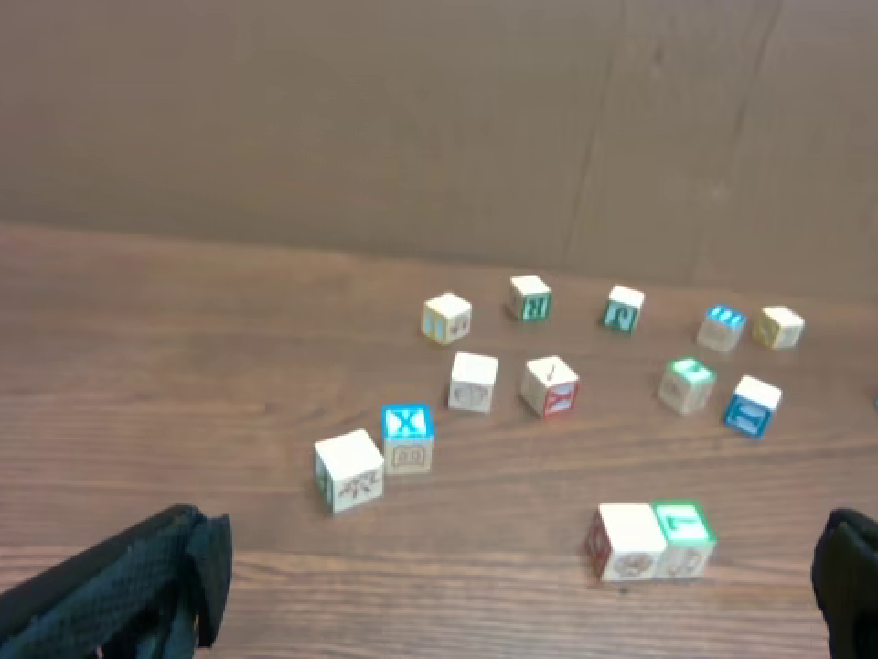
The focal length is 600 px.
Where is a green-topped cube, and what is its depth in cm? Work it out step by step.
Location: (679, 515)
Opposite edges: (683, 501), (687, 578)
Apparent size = sqrt((687 - 683)^2 + (578 - 501)^2) = 77 px
Actual size ≈ 4.2 cm
Distance = focal length * actual size / apparent size = 600 * 4.2 / 77 = 32.7 cm
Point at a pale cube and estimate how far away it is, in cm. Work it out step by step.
Location: (472, 372)
Opposite edges: (468, 409), (476, 355)
Apparent size = sqrt((476 - 468)^2 + (409 - 355)^2) = 55 px
Actual size ≈ 3.9 cm
Distance = focal length * actual size / apparent size = 600 * 3.9 / 55 = 42.5 cm
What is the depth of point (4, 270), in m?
0.507
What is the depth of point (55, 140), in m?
0.563
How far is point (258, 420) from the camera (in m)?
0.393
